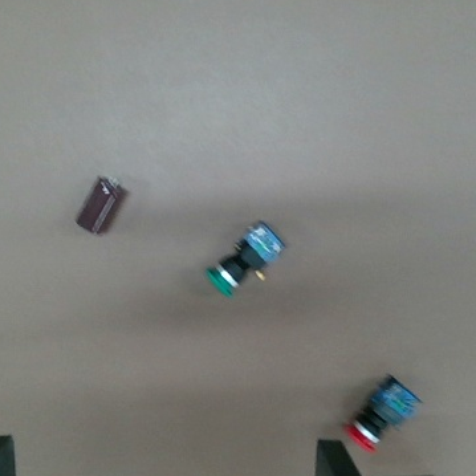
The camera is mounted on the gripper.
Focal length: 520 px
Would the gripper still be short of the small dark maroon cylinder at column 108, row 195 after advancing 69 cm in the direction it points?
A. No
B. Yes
A

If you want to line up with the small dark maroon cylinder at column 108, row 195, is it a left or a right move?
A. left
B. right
A

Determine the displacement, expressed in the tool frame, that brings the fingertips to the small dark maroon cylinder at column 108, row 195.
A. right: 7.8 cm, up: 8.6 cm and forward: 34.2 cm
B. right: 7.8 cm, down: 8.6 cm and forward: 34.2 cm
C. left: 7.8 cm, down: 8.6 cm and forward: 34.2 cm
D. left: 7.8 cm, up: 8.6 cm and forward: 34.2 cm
D

